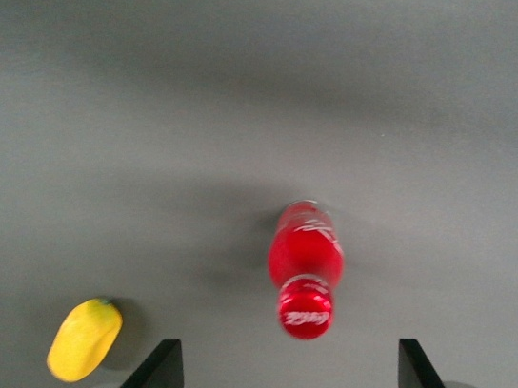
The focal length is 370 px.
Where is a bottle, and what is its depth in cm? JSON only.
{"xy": [306, 253], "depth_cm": 21.0}
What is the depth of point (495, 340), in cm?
37.4
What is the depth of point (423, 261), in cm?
35.4
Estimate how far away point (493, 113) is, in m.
0.33
